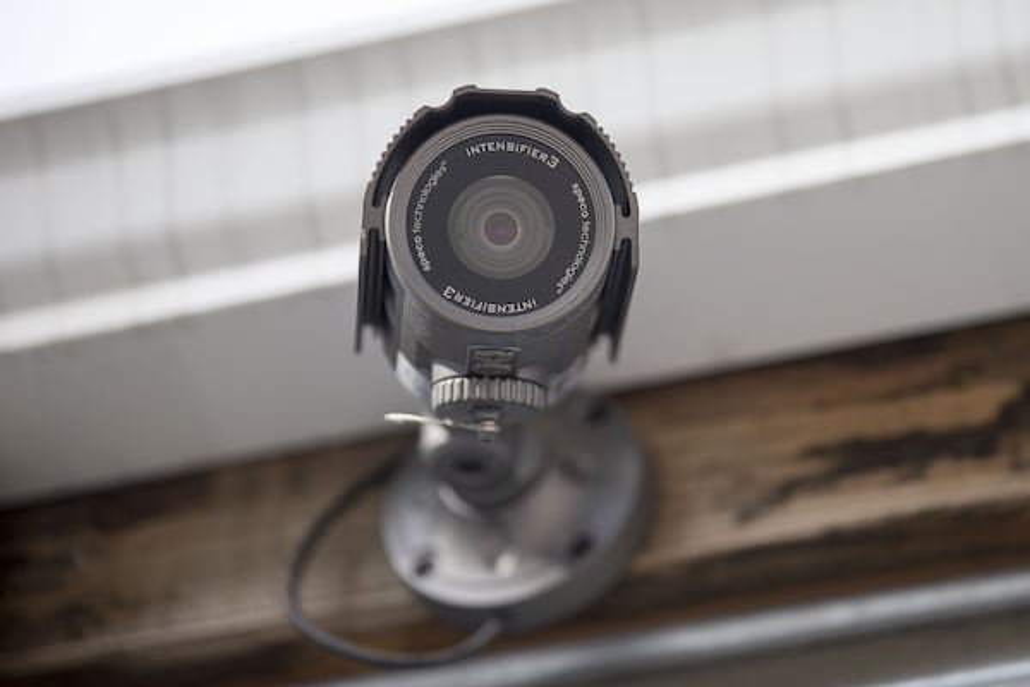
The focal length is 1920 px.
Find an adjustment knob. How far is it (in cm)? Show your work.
Position in the image: (486, 399)
Opposite edges: (430, 399), (546, 397)
Size in pixels = sqrt((546 - 430)^2 + (399 - 397)^2) = 116 px
True size ≈ 3.4 cm
Depth = focal length * true size / size in pixels = 1920 * 3.4 / 116 = 56.3 cm
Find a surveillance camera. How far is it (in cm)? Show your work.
Position in the image: (507, 356)
Opposite edges: (491, 93), (517, 624)
Size in pixels = sqrt((517 - 491)^2 + (624 - 93)^2) = 532 px
True size ≈ 15.5 cm
Depth = focal length * true size / size in pixels = 1920 * 15.5 / 532 = 55.9 cm
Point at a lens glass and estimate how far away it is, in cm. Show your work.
Position in the image: (502, 227)
Opposite edges: (448, 218), (553, 236)
Size in pixels = sqrt((553 - 448)^2 + (236 - 218)^2) = 107 px
True size ≈ 3.1 cm
Depth = focal length * true size / size in pixels = 1920 * 3.1 / 107 = 55.6 cm
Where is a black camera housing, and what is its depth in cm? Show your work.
Position in the image: (469, 299)
Opposite edges: (442, 413), (545, 93)
Size in pixels = sqrt((545 - 442)^2 + (413 - 93)^2) = 336 px
True size ≈ 9.7 cm
Depth = focal length * true size / size in pixels = 1920 * 9.7 / 336 = 55.4 cm
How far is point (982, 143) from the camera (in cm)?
67.4
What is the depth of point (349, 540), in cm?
73.8
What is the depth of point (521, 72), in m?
0.670
